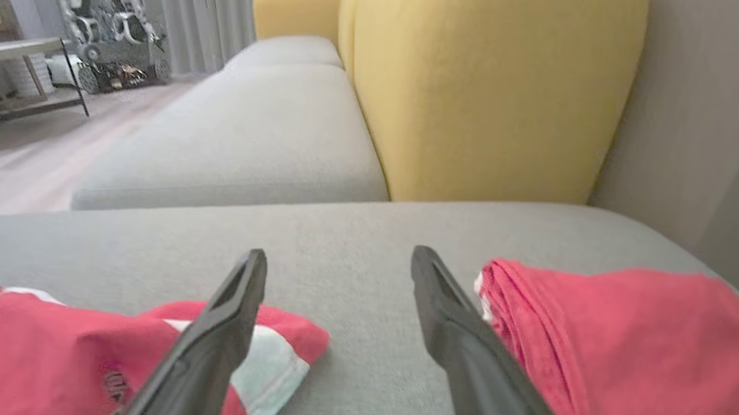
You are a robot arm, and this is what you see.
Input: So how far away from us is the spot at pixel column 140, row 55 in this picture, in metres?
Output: 2.893
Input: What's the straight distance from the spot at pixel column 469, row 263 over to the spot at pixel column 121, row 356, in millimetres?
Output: 281
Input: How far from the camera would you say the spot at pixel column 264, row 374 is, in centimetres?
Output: 18.7
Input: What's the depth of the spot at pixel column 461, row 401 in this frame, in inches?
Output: 2.9
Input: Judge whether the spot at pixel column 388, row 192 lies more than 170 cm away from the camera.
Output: No.
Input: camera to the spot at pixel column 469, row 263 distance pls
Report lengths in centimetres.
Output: 34.0
